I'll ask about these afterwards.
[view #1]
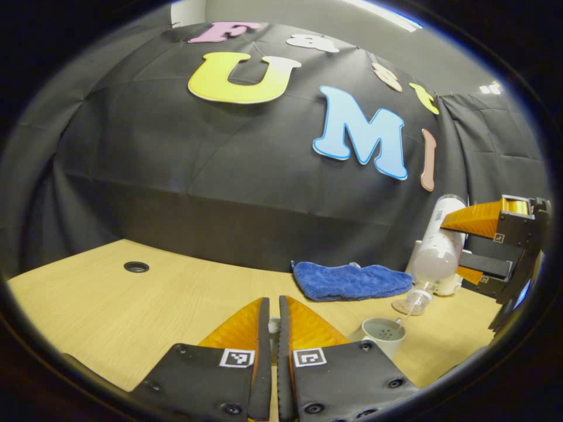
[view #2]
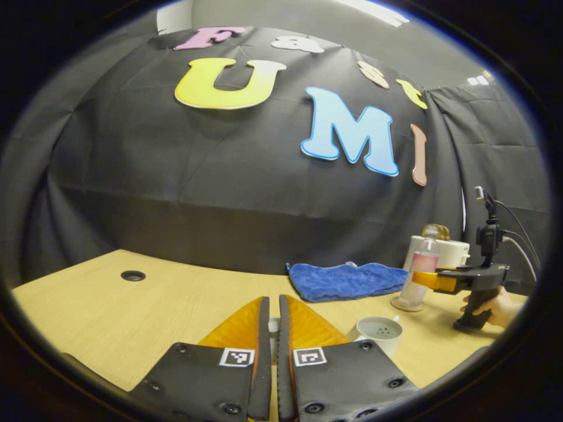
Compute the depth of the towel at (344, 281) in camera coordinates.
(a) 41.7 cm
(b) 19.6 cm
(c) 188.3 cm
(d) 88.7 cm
a
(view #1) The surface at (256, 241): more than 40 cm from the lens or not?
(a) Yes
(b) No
a
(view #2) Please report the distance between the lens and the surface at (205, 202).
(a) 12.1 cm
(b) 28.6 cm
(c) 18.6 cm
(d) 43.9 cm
d
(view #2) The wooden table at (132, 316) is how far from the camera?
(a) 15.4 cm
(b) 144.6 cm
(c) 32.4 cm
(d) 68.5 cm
a
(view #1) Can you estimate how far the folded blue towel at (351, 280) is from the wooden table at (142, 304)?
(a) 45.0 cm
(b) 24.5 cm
a
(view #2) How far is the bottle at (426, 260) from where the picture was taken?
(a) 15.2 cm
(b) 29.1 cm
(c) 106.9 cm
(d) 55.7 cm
b
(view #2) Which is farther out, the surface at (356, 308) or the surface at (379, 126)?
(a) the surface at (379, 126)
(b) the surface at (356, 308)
a
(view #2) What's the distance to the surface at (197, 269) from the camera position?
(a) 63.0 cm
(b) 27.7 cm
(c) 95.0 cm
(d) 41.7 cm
d
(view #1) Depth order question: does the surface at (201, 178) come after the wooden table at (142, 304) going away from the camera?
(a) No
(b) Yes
b
